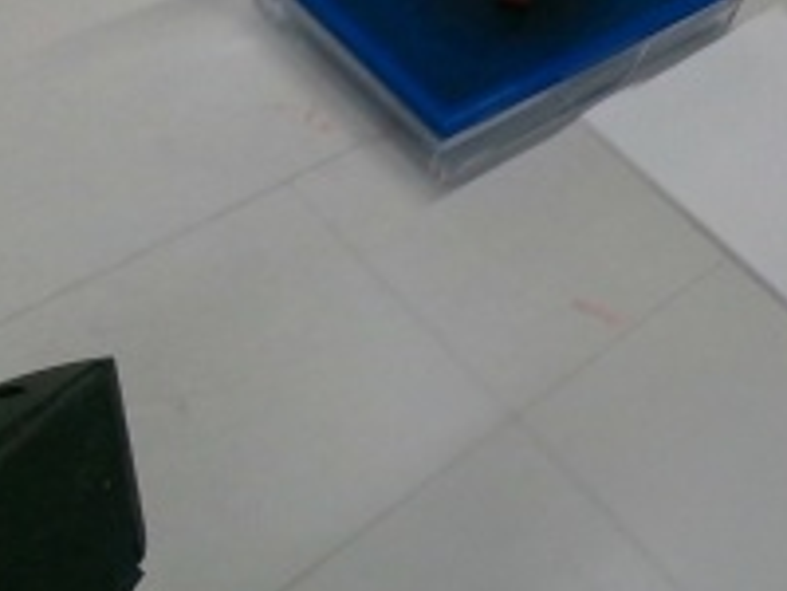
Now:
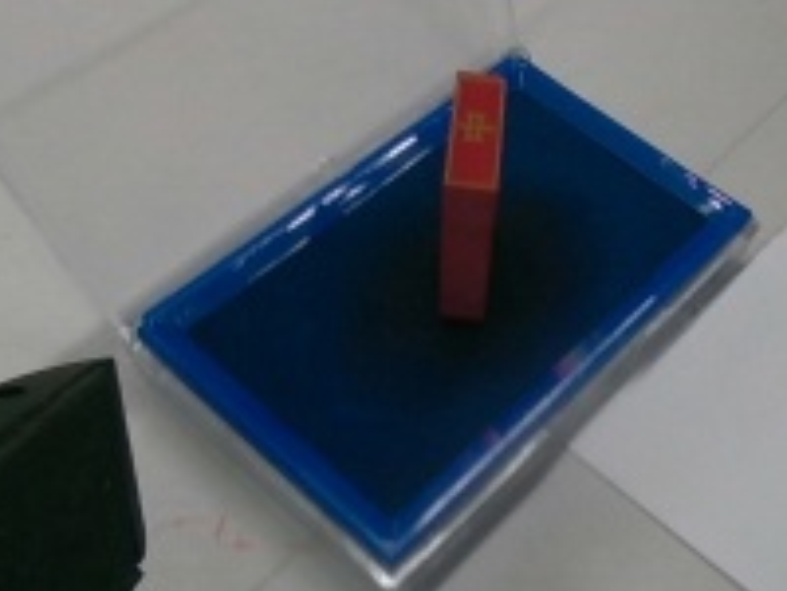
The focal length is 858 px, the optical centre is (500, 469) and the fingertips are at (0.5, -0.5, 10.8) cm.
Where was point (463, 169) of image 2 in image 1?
out of view
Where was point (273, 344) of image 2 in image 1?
out of view
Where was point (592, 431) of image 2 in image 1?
[600, 110]
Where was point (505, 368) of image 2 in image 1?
[539, 43]
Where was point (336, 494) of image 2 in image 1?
[407, 87]
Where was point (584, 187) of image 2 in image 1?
out of view
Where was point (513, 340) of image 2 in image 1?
[548, 26]
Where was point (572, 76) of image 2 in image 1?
out of view
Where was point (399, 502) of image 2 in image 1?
[454, 98]
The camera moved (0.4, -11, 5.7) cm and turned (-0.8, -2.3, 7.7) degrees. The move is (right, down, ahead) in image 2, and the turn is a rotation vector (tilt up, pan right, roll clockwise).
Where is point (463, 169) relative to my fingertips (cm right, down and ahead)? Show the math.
Match in image 1: out of view, so can't triangulate
Estimated depth ≈ 16.4 cm
Right of the camera = (x − centre x) × depth ÷ focal length = (463 − 500) × 16.4 ÷ 858 = -0.7 cm
Down from the camera = (y − centre y) × depth ÷ focal length = (169 − 469) × 16.4 ÷ 858 = -5.7 cm
Offset = (right, down, depth) − fingertips = (-0.7, -5.7, 16.4) − (0.5, -0.5, 10.8) = (-1.2, -5.2, 5.6) cm
Between the fingers? no
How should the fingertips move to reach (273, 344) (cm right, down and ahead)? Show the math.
Match in image 1: out of view, so can't triangulate
Estimated depth ≈ 19.4 cm
Right of the camera = (x − centre x) × depth ÷ focal length = (273 − 500) × 19.4 ÷ 858 = -5.1 cm
Down from the camera = (y − centre y) × depth ÷ focal length = (344 − 469) × 19.4 ÷ 858 = -2.8 cm
Offset = (right, down, depth) − fingertips = (-5.1, -2.8, 19.4) − (0.5, -0.5, 10.8) = (-5.6, -2.3, 8.6) cm
Between the fingers? no
